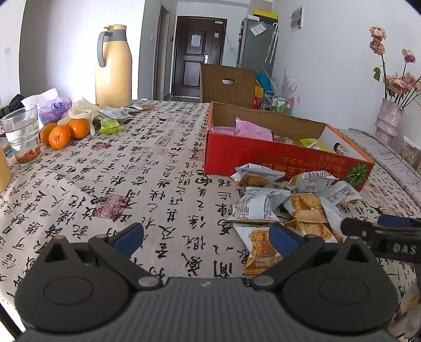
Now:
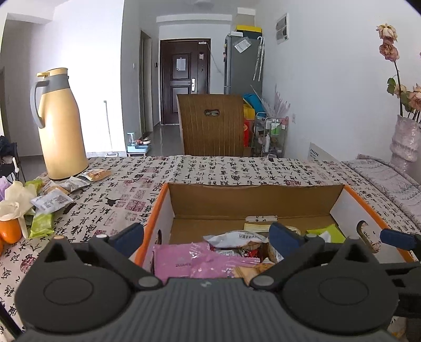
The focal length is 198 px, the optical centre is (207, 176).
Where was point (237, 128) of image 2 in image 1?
[248, 98]
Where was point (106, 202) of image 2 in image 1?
[159, 119]
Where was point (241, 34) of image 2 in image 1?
[257, 18]
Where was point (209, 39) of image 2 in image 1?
[226, 20]
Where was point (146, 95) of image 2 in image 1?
[160, 66]
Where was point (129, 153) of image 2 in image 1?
hidden
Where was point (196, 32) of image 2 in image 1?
[213, 11]
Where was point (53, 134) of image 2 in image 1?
[110, 72]
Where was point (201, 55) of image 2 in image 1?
[216, 34]
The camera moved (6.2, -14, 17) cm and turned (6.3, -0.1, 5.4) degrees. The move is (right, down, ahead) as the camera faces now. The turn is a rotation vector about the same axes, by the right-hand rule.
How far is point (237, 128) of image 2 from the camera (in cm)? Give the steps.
Same point in image 1: (248, 98)
Lens distortion: too large to triangulate
Depth by eye ~ 113.3 cm
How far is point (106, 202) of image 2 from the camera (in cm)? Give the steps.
Same point in image 1: (159, 119)
Lens distortion: too large to triangulate
Depth by eye ~ 36.4 cm
